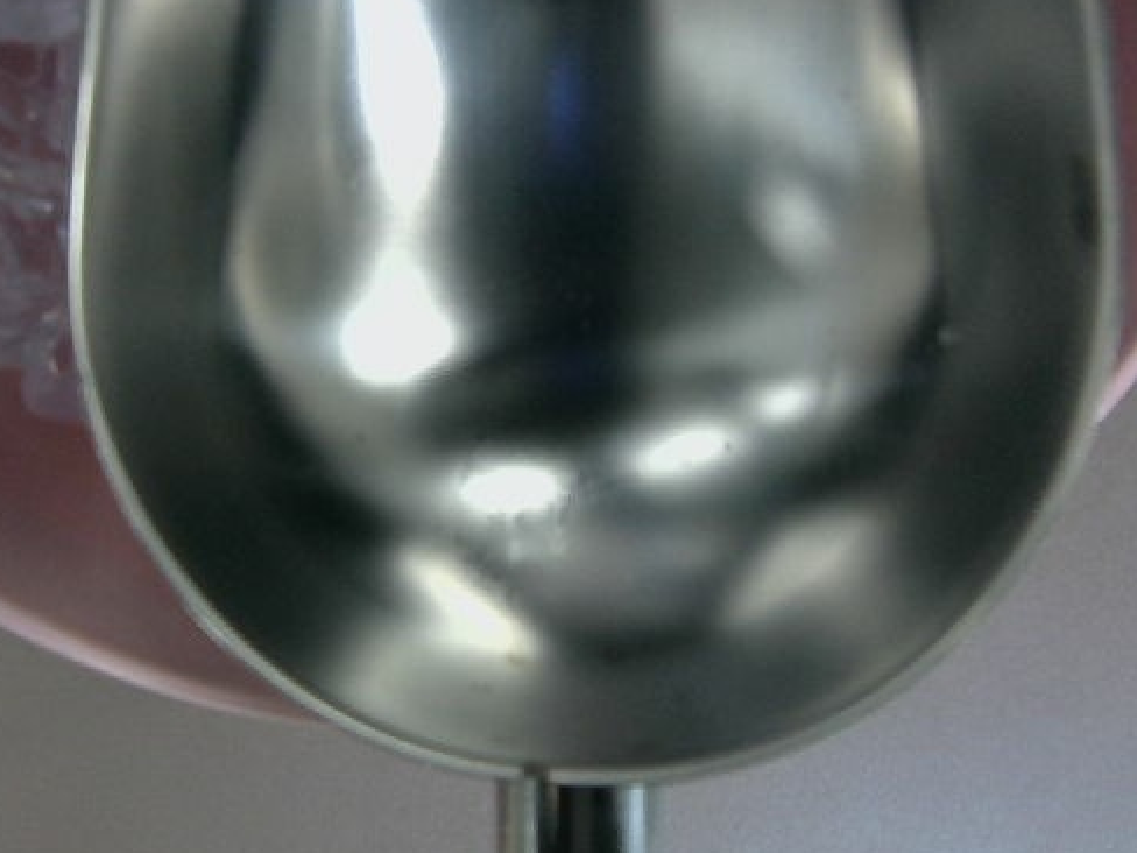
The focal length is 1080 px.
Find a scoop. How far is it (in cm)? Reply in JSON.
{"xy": [595, 245], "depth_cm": 13.0}
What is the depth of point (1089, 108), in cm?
12.3
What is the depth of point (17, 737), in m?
0.249
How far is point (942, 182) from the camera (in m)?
0.129
